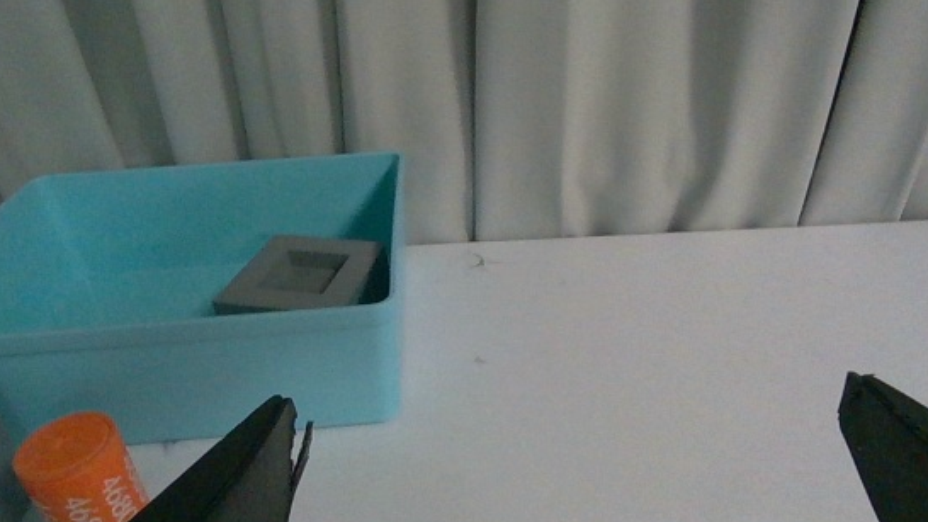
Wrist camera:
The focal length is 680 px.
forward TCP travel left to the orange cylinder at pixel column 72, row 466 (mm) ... 152
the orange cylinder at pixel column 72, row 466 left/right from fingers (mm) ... left 210
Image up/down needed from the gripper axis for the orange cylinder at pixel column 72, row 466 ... down
